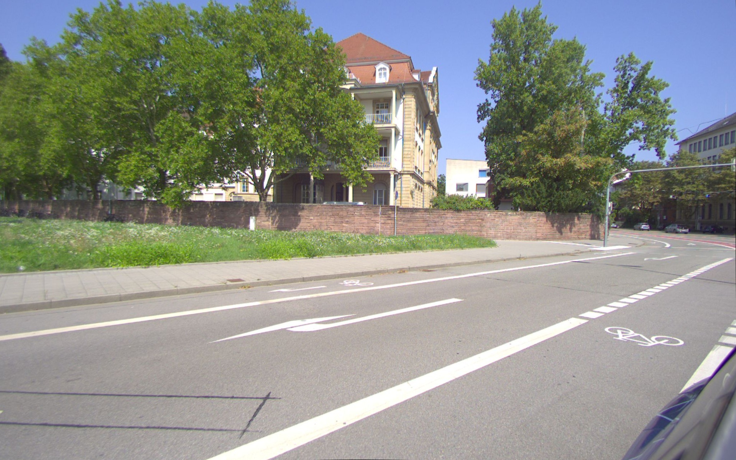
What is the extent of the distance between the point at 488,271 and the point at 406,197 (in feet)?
98.4

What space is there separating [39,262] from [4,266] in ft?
1.93

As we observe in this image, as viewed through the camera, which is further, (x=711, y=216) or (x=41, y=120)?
(x=711, y=216)

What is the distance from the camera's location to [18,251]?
9118 mm

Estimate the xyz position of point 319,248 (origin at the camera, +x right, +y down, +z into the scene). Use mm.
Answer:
(-1585, 823, 14014)

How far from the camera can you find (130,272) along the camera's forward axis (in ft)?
29.6

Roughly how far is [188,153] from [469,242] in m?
19.8

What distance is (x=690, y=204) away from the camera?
7214 cm

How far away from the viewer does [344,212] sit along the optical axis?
2981cm

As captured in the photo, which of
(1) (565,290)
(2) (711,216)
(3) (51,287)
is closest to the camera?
(3) (51,287)

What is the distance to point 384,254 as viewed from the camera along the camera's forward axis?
14.9 m

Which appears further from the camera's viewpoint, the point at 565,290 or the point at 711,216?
the point at 711,216

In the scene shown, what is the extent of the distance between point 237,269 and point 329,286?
9.54 ft

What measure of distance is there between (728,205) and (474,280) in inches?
3519

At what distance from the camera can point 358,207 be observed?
29.6 meters

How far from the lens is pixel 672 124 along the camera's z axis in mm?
28333

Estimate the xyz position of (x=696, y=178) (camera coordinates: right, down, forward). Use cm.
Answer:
(6262, -851, 7153)

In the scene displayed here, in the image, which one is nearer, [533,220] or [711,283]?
[711,283]

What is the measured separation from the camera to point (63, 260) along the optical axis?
29.9ft

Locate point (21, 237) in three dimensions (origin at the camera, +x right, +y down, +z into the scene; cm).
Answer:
(-1137, 37, 1265)

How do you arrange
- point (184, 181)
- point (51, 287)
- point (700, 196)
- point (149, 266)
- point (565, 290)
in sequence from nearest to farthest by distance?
1. point (51, 287)
2. point (565, 290)
3. point (149, 266)
4. point (184, 181)
5. point (700, 196)

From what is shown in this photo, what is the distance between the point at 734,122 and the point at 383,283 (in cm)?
9294

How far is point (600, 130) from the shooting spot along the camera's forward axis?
33.8 meters
